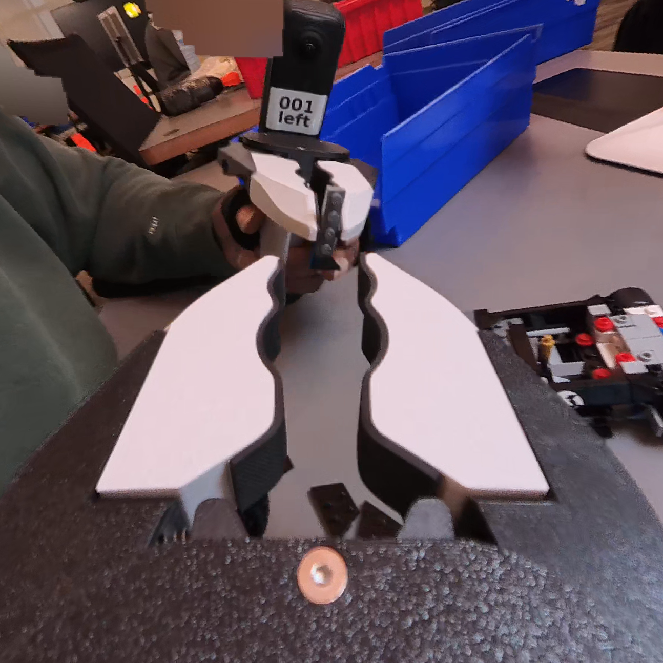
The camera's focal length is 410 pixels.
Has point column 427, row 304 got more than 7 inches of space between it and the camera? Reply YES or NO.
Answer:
NO
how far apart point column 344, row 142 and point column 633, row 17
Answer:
92.7 inches
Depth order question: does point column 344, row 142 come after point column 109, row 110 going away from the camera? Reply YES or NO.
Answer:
NO
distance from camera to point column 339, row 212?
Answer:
6.8 inches
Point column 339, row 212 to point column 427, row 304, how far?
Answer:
3.3 inches
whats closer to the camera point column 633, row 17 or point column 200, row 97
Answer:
Point column 200, row 97
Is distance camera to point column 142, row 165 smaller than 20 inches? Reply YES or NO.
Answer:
NO
